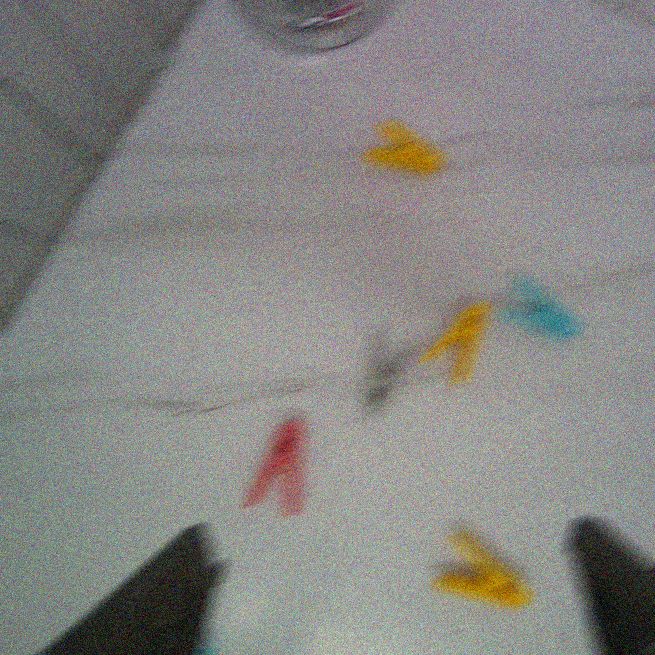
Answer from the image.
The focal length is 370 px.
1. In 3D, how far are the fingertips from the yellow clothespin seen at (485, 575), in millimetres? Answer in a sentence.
The straight-line distance between the gripper tips and the yellow clothespin seen at (485, 575) is 185 mm.
